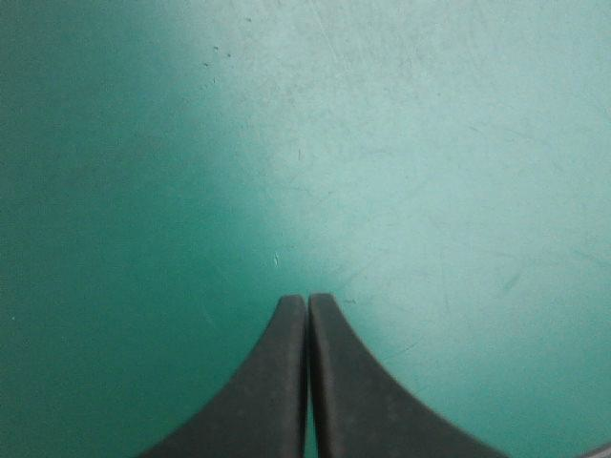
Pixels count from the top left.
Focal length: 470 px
<question>Please determine how far apart the surface at x=17, y=142 and the surface at x=175, y=189 are.
A: 109 mm B: 481 mm C: 229 mm D: 1011 mm</question>
<answer>A</answer>
<question>What distance separates the surface at x=547, y=229 from the camera?
A: 292 mm B: 449 mm</question>
<answer>A</answer>
<question>Is the surface at x=95, y=213 less than 100 mm away from where the picture was taken?
A: No B: Yes</question>
<answer>A</answer>
<question>Work out how far the surface at x=325, y=192 is from the camera's viewpoint.
A: 299 mm B: 145 mm</question>
<answer>A</answer>
<question>How far does the surface at x=175, y=189 lie from the point of view of this shot?
A: 512 mm B: 302 mm</question>
<answer>B</answer>
